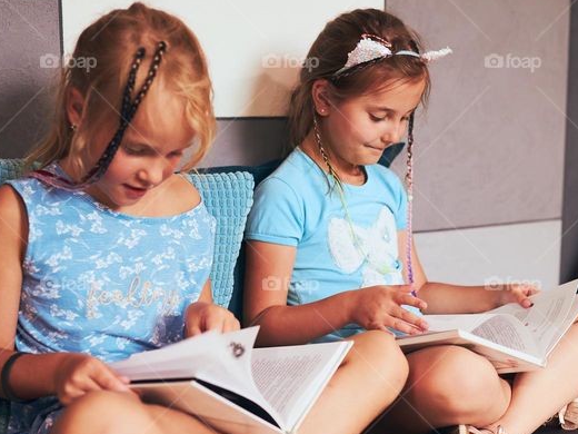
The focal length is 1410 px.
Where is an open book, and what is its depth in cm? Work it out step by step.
Location: (237, 380)
Edges: (110, 366), (326, 384)
Size in pixels = √((326 - 110)² + (384 - 366)²) = 217 px
Real size ≈ 23.6 cm
Depth = focal length · real size / size in pixels = 1410 · 23.6 / 217 = 153.3 cm
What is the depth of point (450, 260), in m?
2.485
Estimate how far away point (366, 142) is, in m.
1.987
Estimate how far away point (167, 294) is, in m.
1.789
